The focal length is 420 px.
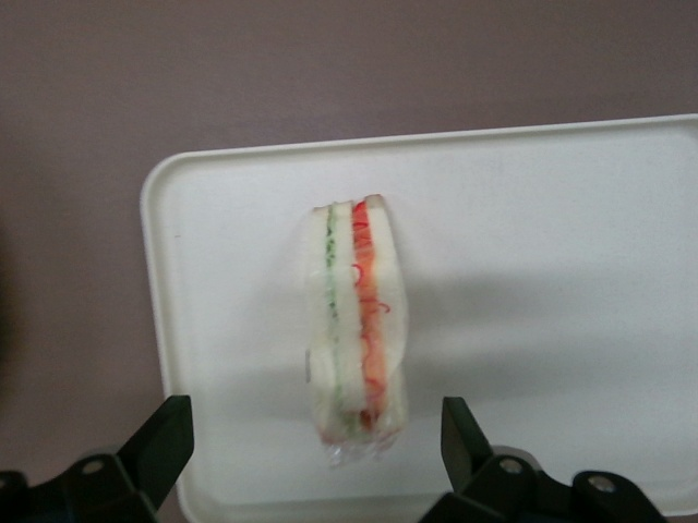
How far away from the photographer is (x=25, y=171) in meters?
0.28

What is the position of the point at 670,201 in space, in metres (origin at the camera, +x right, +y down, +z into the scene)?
(0.209, -0.044, 0.276)

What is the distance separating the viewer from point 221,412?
296mm

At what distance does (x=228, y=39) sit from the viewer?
0.27 m

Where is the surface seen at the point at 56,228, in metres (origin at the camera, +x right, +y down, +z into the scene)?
(-0.202, -0.027, 0.286)

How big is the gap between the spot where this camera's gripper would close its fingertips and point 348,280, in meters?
0.08

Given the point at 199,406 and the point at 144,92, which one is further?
the point at 199,406

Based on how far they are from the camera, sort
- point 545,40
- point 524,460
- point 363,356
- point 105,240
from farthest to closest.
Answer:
point 105,240
point 545,40
point 363,356
point 524,460

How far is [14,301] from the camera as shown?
0.29 m

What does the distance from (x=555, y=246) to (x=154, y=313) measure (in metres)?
0.28

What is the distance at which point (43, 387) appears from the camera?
29.9cm

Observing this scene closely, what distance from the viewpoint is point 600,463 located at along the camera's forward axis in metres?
0.30

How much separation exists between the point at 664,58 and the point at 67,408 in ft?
1.53

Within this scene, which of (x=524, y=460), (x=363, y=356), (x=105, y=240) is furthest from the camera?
(x=105, y=240)

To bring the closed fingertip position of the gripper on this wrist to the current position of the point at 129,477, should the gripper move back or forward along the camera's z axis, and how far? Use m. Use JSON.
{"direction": "back", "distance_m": 0.056}

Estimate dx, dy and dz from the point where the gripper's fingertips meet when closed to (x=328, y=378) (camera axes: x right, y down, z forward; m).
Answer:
(0.001, 0.001, 0.038)

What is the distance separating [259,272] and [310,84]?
0.13 meters

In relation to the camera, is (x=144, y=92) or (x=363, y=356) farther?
(x=144, y=92)

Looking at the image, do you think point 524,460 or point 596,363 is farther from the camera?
point 596,363

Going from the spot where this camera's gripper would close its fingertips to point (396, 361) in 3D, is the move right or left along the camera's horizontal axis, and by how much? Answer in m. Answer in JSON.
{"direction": "right", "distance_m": 0.033}

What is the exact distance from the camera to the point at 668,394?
290 millimetres

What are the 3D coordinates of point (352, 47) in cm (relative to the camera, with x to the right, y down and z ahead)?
(0.1, -14.1, 27.0)

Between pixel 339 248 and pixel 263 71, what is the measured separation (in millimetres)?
128

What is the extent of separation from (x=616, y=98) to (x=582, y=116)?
23 mm

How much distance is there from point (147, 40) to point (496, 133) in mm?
233

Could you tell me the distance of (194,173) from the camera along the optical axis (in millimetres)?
278

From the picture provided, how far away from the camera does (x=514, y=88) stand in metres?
0.27
